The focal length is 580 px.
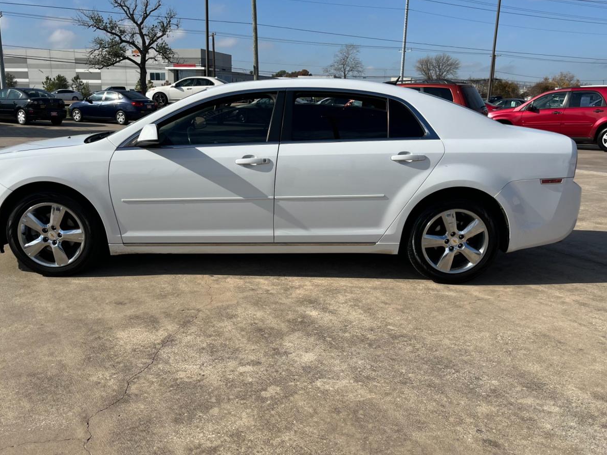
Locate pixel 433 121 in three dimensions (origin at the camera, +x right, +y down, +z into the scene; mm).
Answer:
(1017, -831, 4669)

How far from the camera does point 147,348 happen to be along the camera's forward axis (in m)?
3.53

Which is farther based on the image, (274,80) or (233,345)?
(274,80)

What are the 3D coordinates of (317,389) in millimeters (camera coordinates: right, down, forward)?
(73, 861, 3098)

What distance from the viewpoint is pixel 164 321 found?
13.0 ft

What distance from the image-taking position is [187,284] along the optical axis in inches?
184

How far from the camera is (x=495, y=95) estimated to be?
71.7m

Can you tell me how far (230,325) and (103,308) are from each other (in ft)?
3.28

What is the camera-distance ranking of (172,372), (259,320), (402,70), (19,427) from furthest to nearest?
(402,70)
(259,320)
(172,372)
(19,427)

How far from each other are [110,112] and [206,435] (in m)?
23.5

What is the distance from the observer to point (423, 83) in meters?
15.0

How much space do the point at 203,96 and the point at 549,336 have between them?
3066 mm

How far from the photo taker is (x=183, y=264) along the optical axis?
5252mm

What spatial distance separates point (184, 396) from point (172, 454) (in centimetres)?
49

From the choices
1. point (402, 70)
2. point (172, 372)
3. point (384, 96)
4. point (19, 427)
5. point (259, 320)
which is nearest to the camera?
point (19, 427)

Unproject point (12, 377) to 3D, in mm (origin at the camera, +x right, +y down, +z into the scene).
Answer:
(-1611, 832, 3152)

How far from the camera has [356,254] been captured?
567cm

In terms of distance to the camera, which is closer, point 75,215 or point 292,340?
point 292,340

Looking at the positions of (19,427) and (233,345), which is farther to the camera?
(233,345)

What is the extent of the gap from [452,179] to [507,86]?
82.0 metres

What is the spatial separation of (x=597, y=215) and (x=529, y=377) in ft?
16.7

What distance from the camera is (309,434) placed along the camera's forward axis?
269 cm

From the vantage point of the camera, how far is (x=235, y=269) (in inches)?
201
